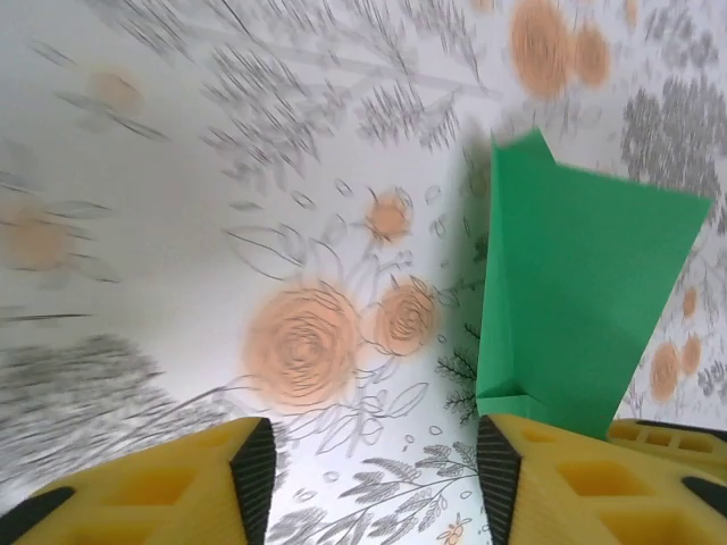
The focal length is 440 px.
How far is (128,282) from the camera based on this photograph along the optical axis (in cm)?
11.5

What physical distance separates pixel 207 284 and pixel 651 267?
146mm

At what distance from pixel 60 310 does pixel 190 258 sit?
0.033 m

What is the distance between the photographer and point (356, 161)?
0.497 feet

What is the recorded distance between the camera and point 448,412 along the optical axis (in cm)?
18.1

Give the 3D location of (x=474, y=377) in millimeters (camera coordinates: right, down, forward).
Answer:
(45, 44, 188)

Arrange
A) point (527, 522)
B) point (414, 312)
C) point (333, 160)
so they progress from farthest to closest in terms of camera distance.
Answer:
point (414, 312), point (333, 160), point (527, 522)

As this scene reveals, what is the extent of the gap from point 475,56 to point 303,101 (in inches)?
3.30

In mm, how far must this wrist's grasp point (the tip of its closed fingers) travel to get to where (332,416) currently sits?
60

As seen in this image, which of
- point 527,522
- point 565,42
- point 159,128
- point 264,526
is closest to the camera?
point 527,522

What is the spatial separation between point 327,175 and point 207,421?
84mm

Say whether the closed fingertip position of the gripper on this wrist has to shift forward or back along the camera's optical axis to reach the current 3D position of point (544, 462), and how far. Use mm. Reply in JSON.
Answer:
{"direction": "back", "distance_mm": 26}

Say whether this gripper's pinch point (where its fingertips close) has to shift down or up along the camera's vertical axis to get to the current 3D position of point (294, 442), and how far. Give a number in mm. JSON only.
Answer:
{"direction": "down", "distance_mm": 21}

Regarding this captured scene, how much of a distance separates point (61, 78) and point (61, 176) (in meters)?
0.023

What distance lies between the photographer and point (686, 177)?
292 millimetres

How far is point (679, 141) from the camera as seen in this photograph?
0.285 meters

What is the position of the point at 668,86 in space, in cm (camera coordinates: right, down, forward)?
(18.8, -11.6, 27.3)

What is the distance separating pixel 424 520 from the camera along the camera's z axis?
0.579ft

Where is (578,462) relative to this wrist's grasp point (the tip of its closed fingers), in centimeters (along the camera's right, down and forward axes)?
(3.1, -0.5, -2.5)

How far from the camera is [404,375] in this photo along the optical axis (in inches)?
6.59

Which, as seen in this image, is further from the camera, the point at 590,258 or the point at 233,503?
the point at 590,258

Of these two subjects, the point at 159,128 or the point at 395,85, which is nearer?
the point at 159,128

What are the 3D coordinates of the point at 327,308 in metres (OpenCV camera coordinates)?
(-0.013, 0.012, 0.148)

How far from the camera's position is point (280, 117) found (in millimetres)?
136

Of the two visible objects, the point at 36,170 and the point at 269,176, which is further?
the point at 269,176

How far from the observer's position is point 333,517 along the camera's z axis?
0.502ft
